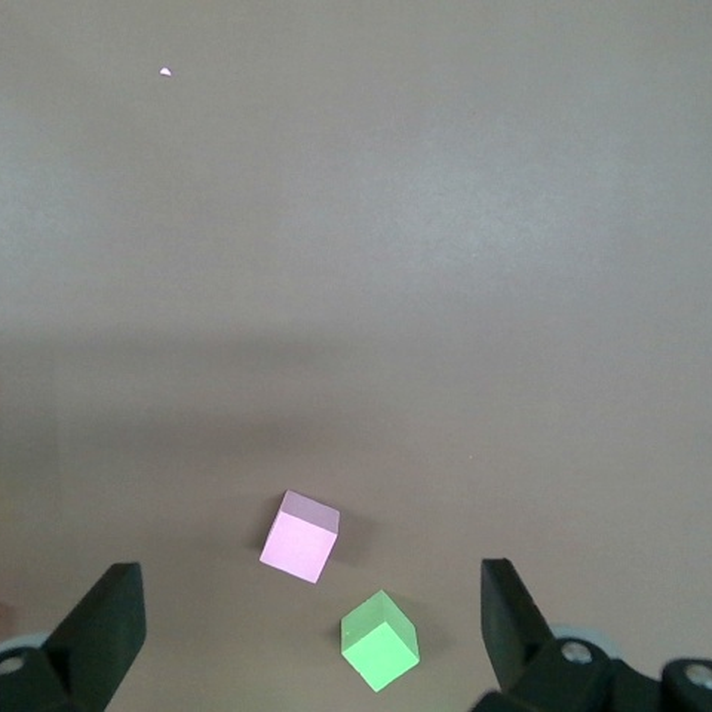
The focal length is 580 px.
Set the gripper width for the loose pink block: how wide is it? 0.066 m
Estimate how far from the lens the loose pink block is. 0.581 m
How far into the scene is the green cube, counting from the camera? 0.595 m
